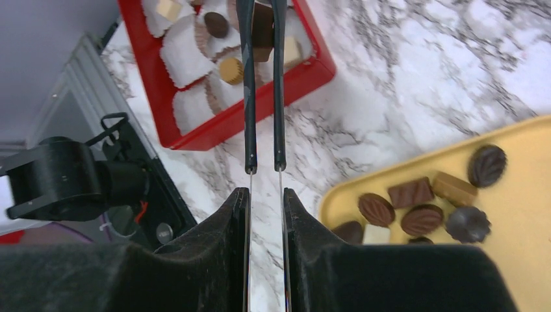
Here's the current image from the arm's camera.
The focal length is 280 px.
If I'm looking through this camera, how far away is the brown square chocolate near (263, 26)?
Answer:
6.4 inches
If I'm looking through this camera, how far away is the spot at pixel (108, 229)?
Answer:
17.7 inches
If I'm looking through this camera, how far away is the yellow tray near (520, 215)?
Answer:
8.6 inches
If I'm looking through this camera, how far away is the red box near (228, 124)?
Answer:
11.8 inches
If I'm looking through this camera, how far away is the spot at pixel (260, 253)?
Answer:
12.8 inches
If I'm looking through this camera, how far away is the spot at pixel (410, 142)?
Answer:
10.1 inches
